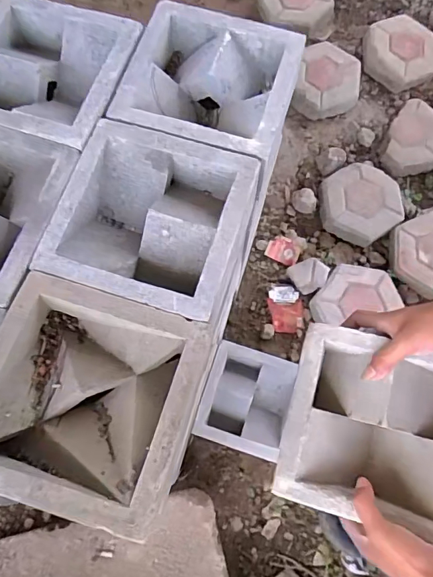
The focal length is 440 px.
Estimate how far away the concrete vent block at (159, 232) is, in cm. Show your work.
Endpoints: (62, 194), (242, 251)
Real size ≈ 21.7 cm
Size in the image = sqrt((242 - 62)^2 + (251 - 194)^2) = 189 px
Distance from the camera = focal length * real size / size in the image = 440 * 21.7 / 189 = 50.5 cm
